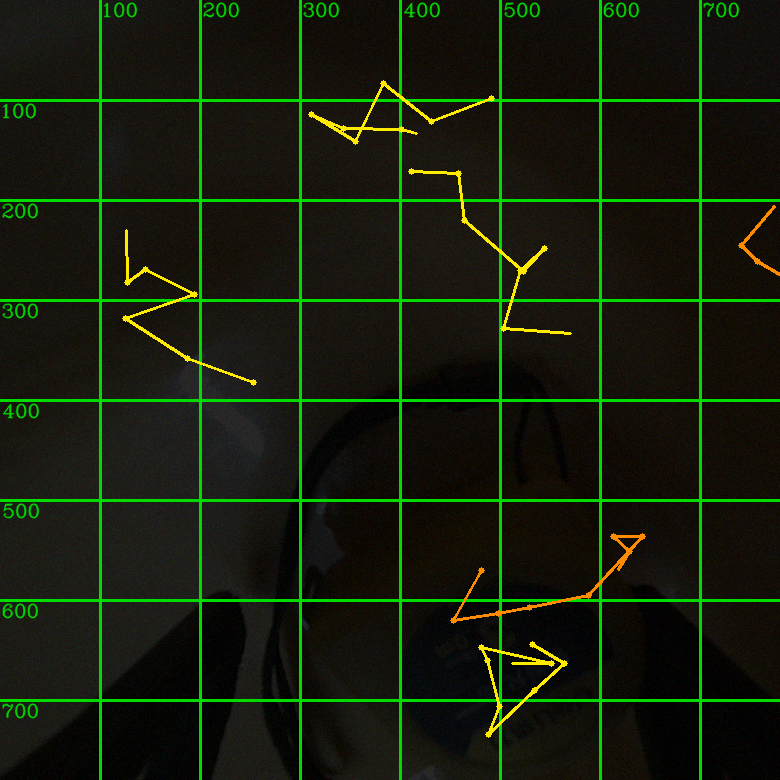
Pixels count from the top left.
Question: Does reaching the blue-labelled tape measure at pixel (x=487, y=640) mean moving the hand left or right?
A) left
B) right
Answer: B) right

